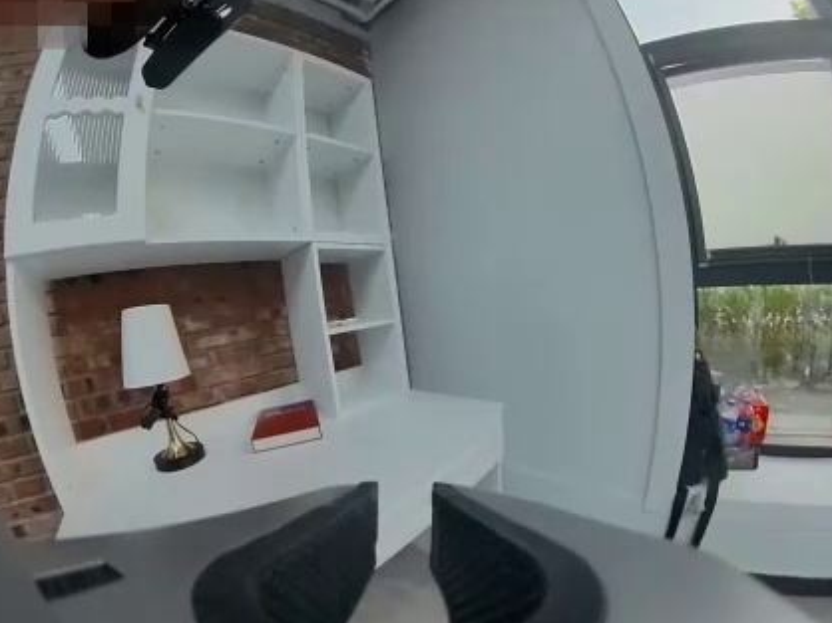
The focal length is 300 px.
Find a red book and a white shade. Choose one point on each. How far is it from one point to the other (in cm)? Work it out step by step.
Red book: pixel (287, 420), depth ≈ 76.8 cm
White shade: pixel (156, 357), depth ≈ 54.2 cm
Difference in the image plane ≈ 28.8 cm
Depth difference = 76.8 - 54.2 = 22.6 cm
Total distance = sqrt(difference in the image plane^2 + depth difference^2) = sqrt(28.8^2 + 22.6^2) = 36.6 cm
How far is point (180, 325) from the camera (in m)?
0.793
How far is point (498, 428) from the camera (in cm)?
78.7
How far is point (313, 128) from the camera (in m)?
1.002
